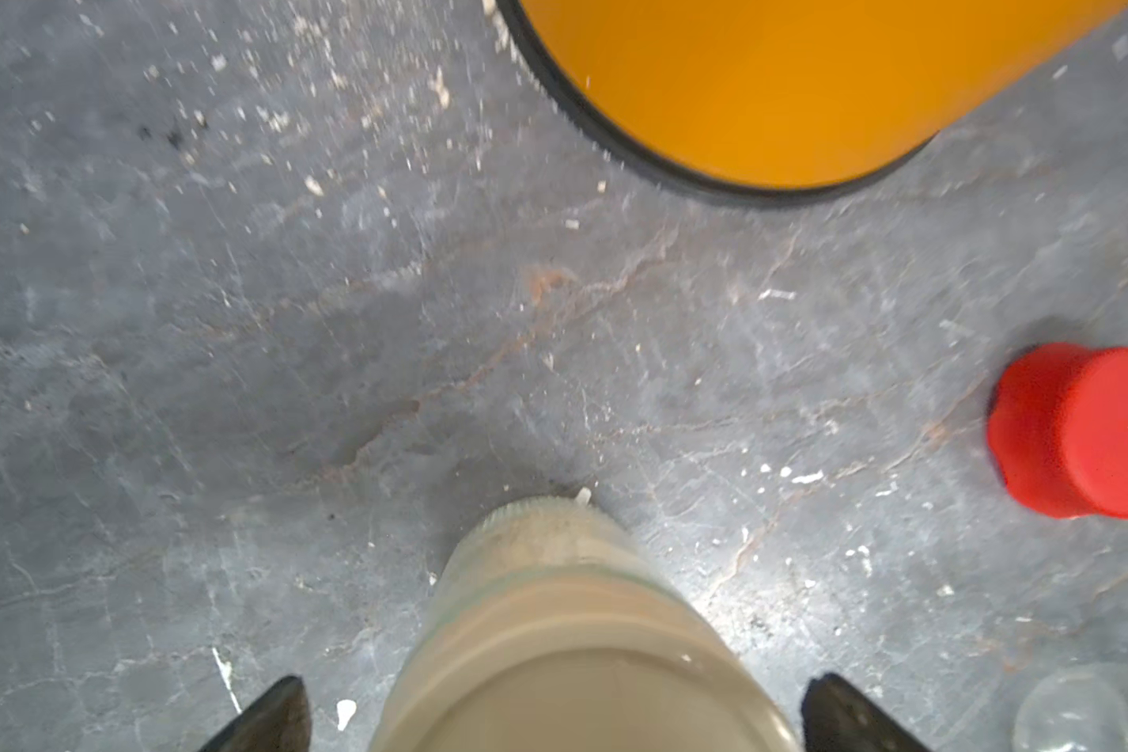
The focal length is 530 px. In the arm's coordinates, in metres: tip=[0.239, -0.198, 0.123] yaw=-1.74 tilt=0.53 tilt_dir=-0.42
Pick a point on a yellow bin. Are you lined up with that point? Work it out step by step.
Yellow bin: at (763, 53)
Spot straight below the gripper: (556, 694)
Gap right in the image ≈ 0.064 m
Gap up in the image ≈ 0.140 m
Image right, in the arm's axes = (cos(yaw), sin(yaw)) = (cos(-1.74), sin(-1.74)) = (-0.168, -0.986)
Image up, in the arm's axes = (-sin(yaw), cos(yaw)) = (0.986, -0.168)
Move = gap right × image right + gap up × image up = 0.064 × (-0.168, -0.986) + 0.140 × (0.986, -0.168) = (0.127, -0.087) m
New position = tip + move = (0.239, -0.198) + (0.127, -0.087) = (0.366, -0.285) m
Distance to move = √(0.127² + (-0.087)²) = 0.154 m
Lined up (within 0.02 m)? 0.154 ≥ 0.02, so no
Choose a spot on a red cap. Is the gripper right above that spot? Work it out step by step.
Red cap: at (1095, 435)
Spot straight below the gripper: (556, 694)
Gap right in the image ≈ 0.225 m
Gap up in the image ≈ 0.038 m
Image right, in the arm's axes = (cos(yaw), sin(yaw)) = (cos(-1.74), sin(-1.74)) = (-0.168, -0.986)
Image up, in the arm's axes = (-sin(yaw), cos(yaw)) = (0.986, -0.168)
Move = gap right × image right + gap up × image up = 0.225 × (-0.168, -0.986) + 0.038 × (0.986, -0.168) = (0.000, -0.228) m
New position = tip + move = (0.239, -0.198) + (0.000, -0.228) = (0.239, -0.426) m
Distance to move = √(0.000² + (-0.228)²) = 0.228 m
Lined up (within 0.02 m)? 0.228 ≥ 0.02, so no
